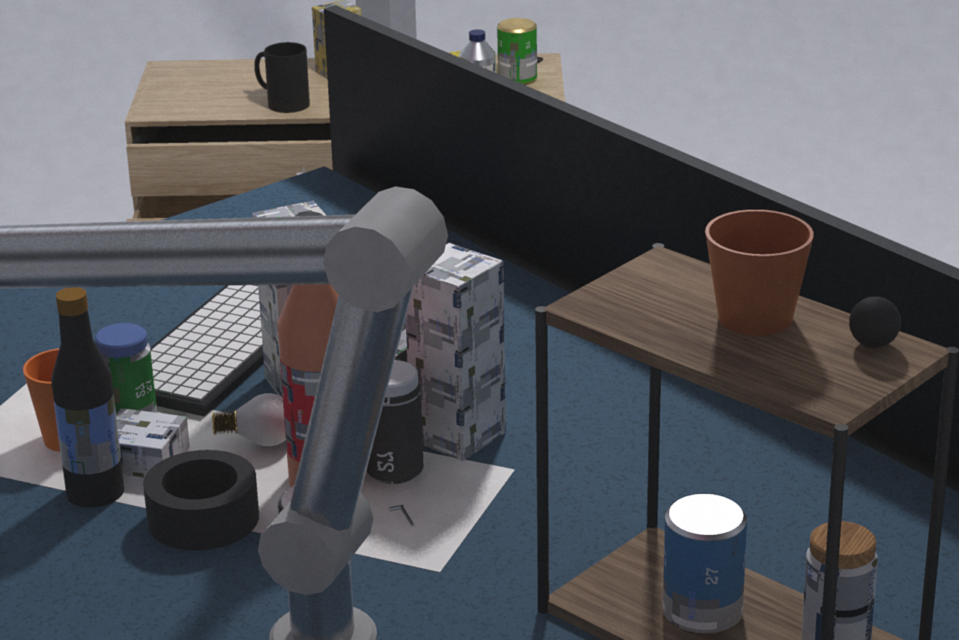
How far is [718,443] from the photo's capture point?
2266mm

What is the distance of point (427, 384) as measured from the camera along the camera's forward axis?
223.0cm

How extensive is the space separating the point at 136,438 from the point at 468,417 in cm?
34.8

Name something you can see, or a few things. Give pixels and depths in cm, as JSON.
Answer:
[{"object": "jar", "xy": [398, 429], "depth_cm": 217.0}, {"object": "box", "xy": [459, 351], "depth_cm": 218.0}]

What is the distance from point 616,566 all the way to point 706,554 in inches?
6.44

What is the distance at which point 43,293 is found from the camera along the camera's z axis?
8.566 ft

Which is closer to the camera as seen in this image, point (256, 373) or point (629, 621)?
point (629, 621)

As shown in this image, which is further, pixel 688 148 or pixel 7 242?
pixel 688 148

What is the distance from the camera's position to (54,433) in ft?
7.424

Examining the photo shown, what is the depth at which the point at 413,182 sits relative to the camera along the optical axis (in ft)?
9.245

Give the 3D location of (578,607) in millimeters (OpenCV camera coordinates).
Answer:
(92, 269, 1985)

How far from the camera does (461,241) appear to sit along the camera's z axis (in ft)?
8.915

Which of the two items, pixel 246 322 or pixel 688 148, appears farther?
pixel 688 148

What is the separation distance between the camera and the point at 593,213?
2.536 meters

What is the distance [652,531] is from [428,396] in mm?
294

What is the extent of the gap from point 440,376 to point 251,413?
8.19 inches

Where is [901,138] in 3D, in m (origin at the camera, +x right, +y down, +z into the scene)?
(1.026, -0.442, 5.155)

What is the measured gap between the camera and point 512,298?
2.574 m
